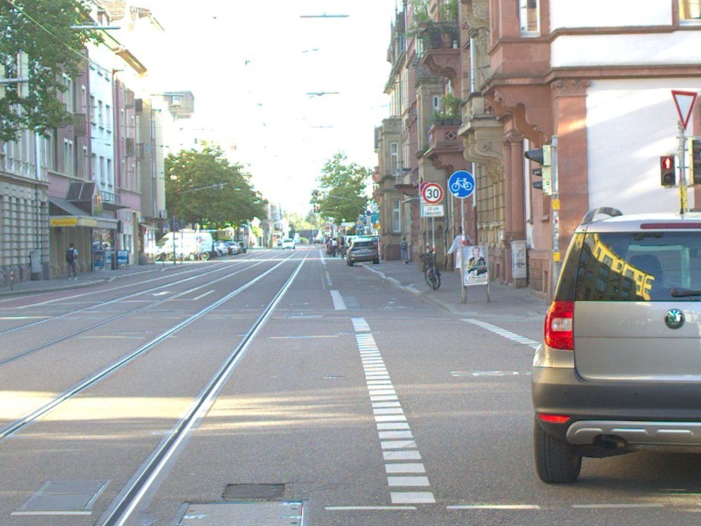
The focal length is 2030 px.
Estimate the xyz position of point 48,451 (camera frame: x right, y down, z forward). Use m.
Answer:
(-2.23, 1.38, 15.01)

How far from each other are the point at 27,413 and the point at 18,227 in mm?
60622

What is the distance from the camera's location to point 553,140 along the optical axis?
46.0m

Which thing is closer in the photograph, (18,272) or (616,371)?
(616,371)

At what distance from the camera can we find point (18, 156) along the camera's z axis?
7860 cm

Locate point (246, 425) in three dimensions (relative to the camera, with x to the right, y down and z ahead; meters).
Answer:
(-0.85, 1.31, 16.48)

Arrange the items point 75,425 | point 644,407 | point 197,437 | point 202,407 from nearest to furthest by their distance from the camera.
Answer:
point 644,407 < point 197,437 < point 75,425 < point 202,407

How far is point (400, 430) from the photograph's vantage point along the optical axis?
15.7 m

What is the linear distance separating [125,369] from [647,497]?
44.5ft

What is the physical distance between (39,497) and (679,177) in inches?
1231

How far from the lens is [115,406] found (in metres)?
18.9

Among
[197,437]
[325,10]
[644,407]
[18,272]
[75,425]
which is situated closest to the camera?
[644,407]

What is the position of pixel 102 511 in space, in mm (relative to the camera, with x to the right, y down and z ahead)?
(-1386, 1381, 11375)

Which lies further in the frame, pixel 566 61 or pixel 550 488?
pixel 566 61

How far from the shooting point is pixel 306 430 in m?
16.0

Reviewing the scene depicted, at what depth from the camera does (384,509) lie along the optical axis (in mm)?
11381

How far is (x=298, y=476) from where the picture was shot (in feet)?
42.5

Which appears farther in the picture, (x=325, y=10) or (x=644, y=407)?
(x=325, y=10)

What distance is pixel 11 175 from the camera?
7769cm

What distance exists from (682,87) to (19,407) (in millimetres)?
25527

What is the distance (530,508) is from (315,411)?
634 cm

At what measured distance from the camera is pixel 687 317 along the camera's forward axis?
11.4m

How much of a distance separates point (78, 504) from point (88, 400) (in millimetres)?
8056
